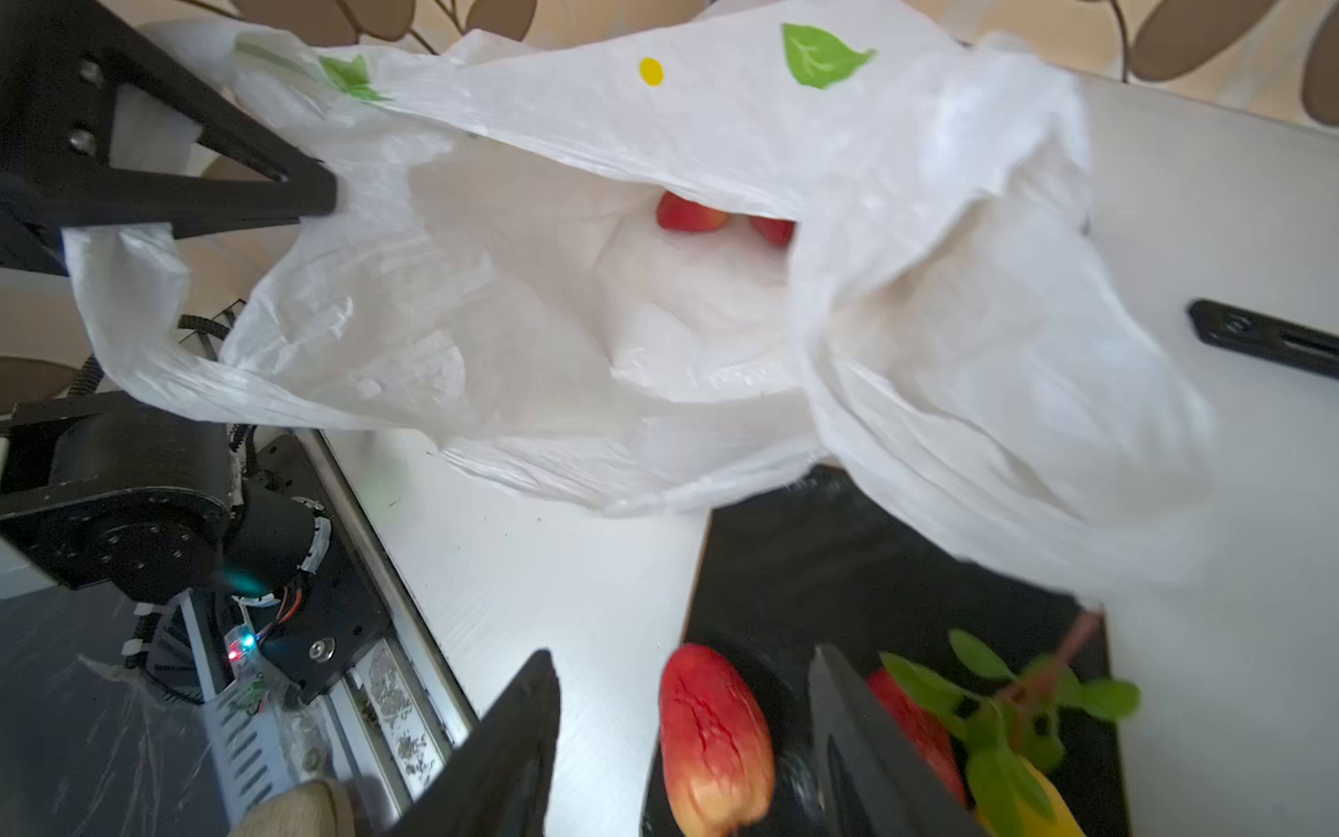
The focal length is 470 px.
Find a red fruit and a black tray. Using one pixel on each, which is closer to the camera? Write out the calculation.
Red fruit: at (713, 730), depth: about 20.6 cm
Black tray: at (816, 568), depth: about 26.8 cm
Compare the depths: 20.6 < 26.8
Closer: red fruit
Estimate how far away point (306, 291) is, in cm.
18.5
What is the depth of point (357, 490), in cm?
36.3
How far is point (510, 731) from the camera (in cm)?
7.1
